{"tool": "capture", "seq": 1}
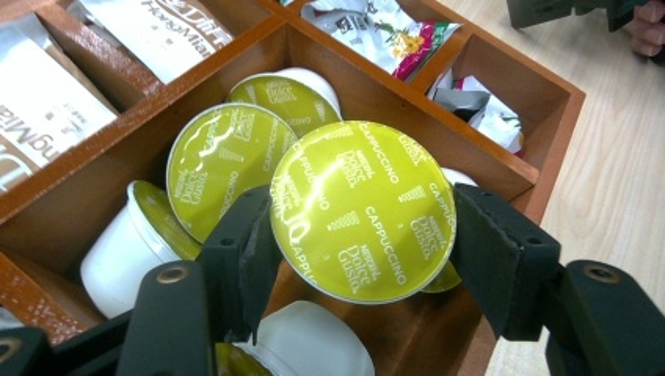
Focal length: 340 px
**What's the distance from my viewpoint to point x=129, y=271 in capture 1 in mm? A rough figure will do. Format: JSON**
{"result_mm": 92}

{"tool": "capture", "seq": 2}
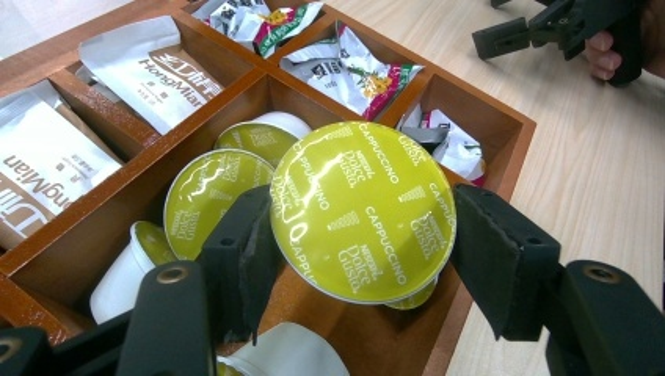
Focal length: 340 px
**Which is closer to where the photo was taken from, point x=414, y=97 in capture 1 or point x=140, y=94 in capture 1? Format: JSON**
{"result": "point x=140, y=94 in capture 1"}

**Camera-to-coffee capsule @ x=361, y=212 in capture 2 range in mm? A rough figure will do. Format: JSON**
{"result_mm": 89}

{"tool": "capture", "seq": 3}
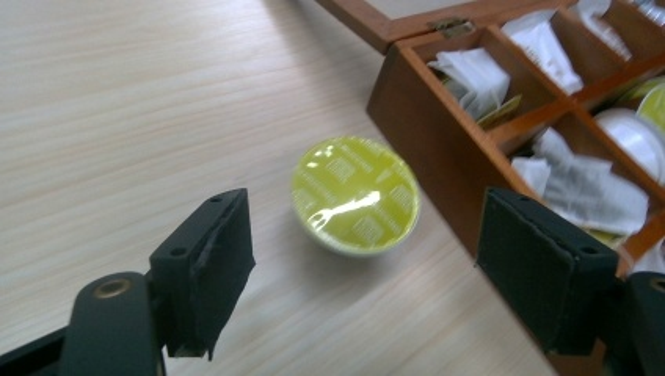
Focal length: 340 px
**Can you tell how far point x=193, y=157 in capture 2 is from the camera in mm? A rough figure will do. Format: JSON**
{"result_mm": 145}

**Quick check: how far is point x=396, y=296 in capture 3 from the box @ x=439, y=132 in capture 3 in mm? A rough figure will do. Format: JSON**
{"result_mm": 79}

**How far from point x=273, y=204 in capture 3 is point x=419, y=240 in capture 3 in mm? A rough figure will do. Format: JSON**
{"result_mm": 75}

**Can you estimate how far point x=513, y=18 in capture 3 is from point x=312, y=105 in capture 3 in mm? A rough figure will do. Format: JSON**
{"result_mm": 126}

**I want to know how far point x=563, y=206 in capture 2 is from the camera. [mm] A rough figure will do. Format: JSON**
{"result_mm": 218}

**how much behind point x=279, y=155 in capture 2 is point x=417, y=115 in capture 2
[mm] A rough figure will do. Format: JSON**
{"result_mm": 50}

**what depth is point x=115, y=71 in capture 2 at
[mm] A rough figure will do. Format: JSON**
{"result_mm": 150}

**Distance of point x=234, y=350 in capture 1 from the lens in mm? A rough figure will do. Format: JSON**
{"result_mm": 72}

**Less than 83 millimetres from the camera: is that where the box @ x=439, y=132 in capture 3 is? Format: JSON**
{"result": false}

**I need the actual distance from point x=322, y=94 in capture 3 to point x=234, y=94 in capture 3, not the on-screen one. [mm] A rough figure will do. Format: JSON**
{"result_mm": 51}

